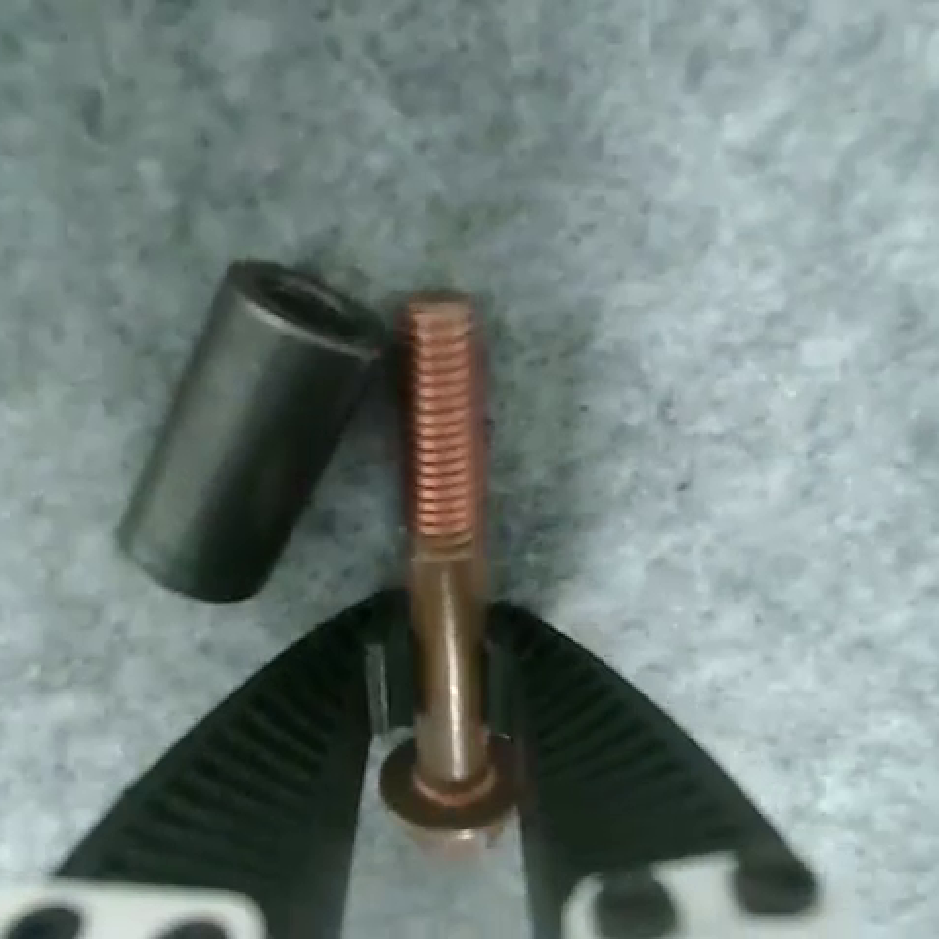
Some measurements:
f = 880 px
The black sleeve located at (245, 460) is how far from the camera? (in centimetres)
11 centimetres

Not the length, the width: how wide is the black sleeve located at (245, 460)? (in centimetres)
2 centimetres

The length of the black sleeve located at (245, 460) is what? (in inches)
2 inches

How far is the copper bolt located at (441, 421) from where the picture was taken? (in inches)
4 inches

